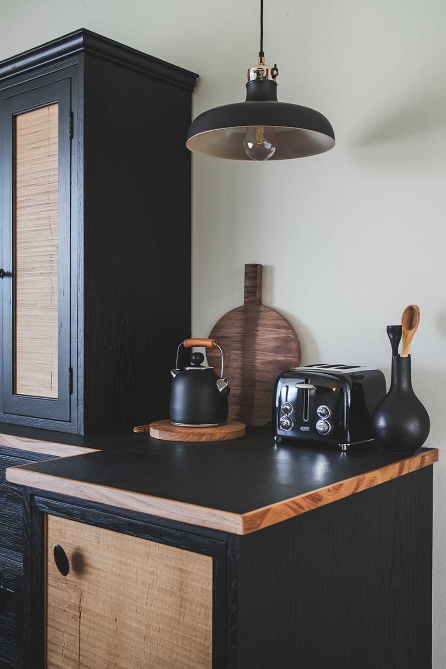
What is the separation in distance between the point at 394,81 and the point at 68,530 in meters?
1.46

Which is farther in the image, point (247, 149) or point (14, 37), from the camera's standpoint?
point (14, 37)

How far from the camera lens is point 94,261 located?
1944mm

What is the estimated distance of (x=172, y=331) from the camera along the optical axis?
2211 millimetres

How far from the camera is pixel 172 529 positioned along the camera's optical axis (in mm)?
1169

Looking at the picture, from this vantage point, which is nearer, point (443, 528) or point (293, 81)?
point (443, 528)

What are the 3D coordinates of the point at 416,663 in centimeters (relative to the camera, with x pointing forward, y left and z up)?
(163, -49, -84)

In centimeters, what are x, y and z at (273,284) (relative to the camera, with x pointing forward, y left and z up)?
(208, -16, 16)

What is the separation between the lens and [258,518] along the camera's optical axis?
107cm

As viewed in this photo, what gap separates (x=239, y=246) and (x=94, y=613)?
126cm

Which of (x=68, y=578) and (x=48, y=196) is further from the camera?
(x=48, y=196)

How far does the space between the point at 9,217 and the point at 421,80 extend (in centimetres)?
135

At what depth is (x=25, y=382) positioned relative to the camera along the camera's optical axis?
211 cm

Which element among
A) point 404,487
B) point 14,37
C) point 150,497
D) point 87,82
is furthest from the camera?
point 14,37

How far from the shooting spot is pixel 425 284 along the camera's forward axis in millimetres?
1748

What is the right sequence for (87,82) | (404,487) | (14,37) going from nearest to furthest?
(404,487) < (87,82) < (14,37)

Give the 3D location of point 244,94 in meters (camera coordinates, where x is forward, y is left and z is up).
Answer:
(2.14, -0.07, 0.80)

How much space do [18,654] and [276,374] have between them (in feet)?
3.64

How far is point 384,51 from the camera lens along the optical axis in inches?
71.9

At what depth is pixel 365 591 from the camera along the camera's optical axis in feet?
4.56

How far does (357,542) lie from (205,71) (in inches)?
65.5

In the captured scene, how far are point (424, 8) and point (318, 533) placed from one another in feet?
4.66

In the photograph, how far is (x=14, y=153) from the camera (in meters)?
2.12
